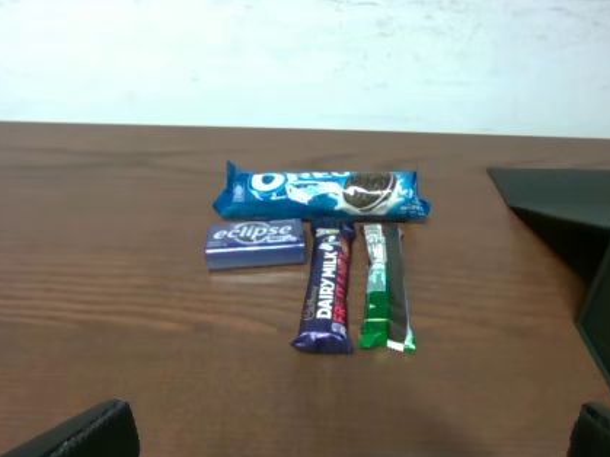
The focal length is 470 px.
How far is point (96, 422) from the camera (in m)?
0.082
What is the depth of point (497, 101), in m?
0.613
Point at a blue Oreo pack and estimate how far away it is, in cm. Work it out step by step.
Location: (348, 195)
Endpoints: (224, 190), (424, 200)
Size in the image = √((424 - 224)² + (200 - 190)²) = 200 px
Physical size ≈ 17.8 cm
Depth = focal length × physical size / size in the image = 470 × 17.8 / 200 = 41.8 cm
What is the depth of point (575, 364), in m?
0.315
